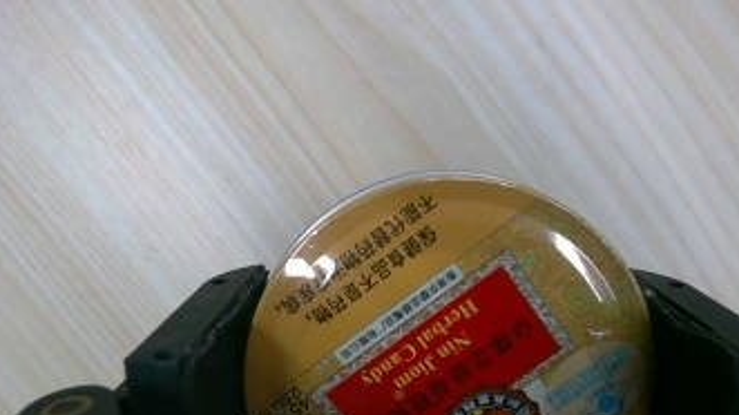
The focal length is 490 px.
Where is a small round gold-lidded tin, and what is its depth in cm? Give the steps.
Position in the image: (447, 364)
Edges: (246, 353), (648, 353)
Apparent size = 648 - 246 = 402 px
Physical size: about 6.1 cm
Distance = focal length * physical size / apparent size = 490 * 6.1 / 402 = 7.4 cm
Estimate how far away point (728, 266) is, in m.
0.154
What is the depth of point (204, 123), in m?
0.137
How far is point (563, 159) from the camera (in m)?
0.146
